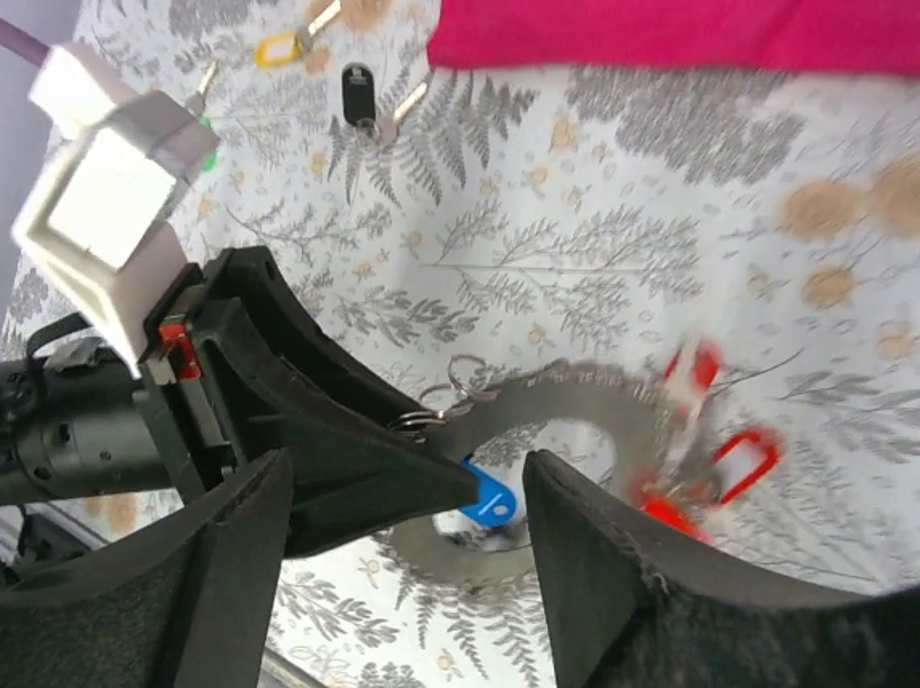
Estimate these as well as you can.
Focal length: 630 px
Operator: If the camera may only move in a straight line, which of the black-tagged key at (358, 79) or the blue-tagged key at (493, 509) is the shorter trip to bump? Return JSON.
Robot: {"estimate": "the blue-tagged key"}
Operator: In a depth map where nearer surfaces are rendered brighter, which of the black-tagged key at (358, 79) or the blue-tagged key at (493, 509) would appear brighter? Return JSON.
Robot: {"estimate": "the blue-tagged key"}
